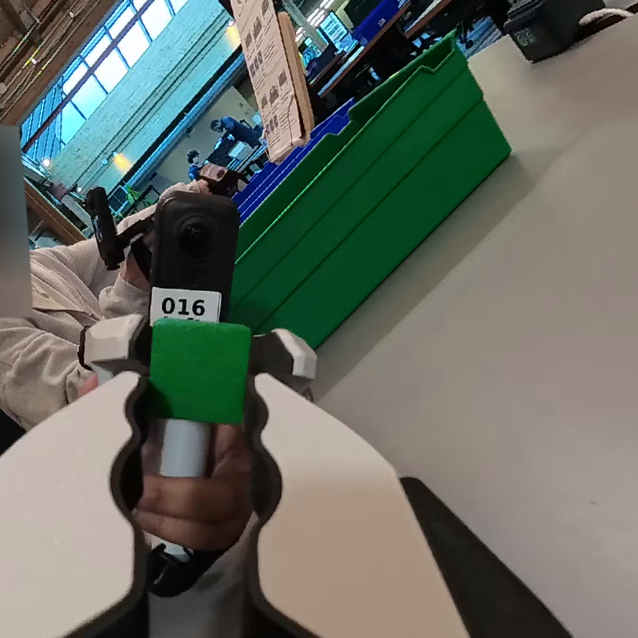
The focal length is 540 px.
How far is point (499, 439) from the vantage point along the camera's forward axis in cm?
24.2

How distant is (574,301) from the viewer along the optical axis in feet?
0.94

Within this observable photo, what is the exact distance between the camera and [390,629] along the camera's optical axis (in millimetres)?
67

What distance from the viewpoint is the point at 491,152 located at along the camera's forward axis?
49.9 centimetres

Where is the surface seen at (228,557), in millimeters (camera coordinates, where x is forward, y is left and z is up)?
(302, 54, -144)

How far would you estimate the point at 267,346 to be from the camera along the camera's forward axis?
18.7 cm

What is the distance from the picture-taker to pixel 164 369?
0.13 metres

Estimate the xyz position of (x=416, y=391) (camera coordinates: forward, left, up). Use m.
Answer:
(0.315, -0.049, -0.044)

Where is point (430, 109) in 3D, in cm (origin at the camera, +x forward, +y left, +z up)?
(47.4, -7.4, 15.0)

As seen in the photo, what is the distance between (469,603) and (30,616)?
0.191 feet

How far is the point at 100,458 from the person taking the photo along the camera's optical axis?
0.09m

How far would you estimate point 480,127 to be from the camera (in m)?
0.49

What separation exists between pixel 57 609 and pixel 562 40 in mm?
679

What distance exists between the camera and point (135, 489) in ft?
0.32
